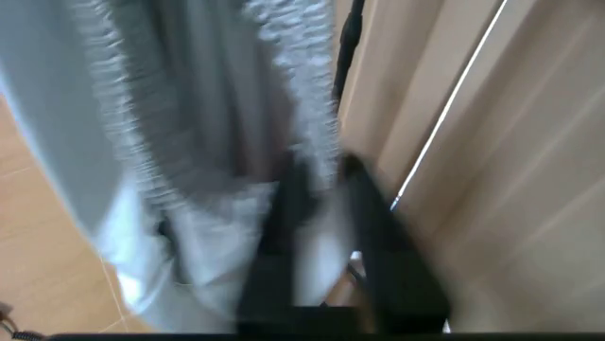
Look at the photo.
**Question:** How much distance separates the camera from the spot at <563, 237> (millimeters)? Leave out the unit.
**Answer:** 525

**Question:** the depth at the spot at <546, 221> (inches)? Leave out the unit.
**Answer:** 21

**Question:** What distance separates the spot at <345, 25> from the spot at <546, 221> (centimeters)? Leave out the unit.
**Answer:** 53

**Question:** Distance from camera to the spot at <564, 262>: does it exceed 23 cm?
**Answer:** yes

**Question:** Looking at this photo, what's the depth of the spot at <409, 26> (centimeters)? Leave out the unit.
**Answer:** 50

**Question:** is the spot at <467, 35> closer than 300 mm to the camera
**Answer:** no

